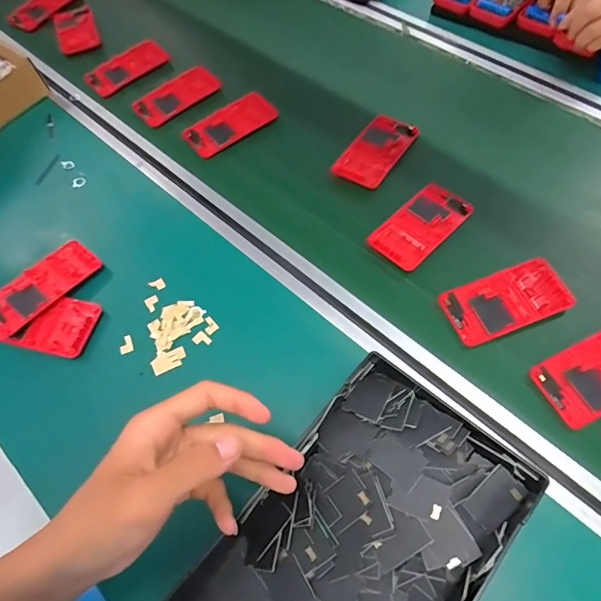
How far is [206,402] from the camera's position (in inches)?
11.82

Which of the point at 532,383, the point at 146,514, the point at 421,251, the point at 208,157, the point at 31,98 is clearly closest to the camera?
the point at 146,514

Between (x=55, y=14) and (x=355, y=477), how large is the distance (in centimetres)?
87.9

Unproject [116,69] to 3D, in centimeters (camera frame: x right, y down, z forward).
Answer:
(-27.5, -34.5, 66.0)

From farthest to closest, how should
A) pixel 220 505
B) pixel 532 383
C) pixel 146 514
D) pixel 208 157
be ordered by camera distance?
1. pixel 208 157
2. pixel 532 383
3. pixel 220 505
4. pixel 146 514

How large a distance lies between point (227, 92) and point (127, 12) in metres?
0.425

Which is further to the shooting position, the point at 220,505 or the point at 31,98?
the point at 31,98

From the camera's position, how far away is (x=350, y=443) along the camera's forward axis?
353 millimetres

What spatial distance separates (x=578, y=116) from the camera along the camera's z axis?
0.571 meters

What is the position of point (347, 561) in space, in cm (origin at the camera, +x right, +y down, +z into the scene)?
(3.5, 19.4, 32.7)

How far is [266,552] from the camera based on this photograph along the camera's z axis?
0.334 meters

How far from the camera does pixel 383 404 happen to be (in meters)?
0.358

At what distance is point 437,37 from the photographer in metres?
0.693

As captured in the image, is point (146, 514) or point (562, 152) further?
point (562, 152)

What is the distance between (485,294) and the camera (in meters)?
0.447

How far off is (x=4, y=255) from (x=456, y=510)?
1.981ft

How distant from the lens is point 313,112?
0.640m

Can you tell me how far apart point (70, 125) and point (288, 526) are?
0.584 meters

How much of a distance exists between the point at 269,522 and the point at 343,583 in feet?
0.232

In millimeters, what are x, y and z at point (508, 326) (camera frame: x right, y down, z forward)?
(204, 26, 432)

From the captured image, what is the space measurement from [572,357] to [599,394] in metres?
0.038

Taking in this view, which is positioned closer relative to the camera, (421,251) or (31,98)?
(421,251)

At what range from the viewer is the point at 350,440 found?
354 millimetres
